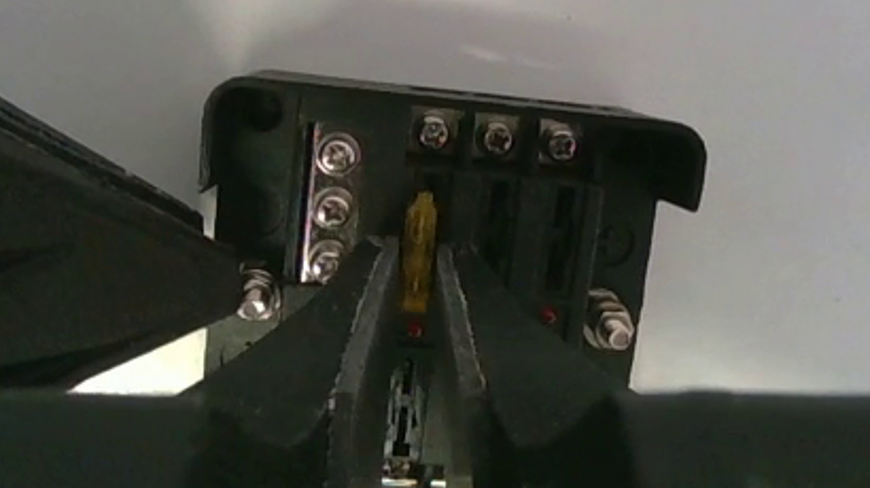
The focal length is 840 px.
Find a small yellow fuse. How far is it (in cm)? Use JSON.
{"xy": [421, 234], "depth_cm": 14.9}
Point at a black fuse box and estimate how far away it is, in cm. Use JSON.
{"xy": [446, 183], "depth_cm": 15.1}
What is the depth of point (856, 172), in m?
0.18
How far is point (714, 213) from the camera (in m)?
0.18
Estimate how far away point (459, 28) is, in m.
0.17
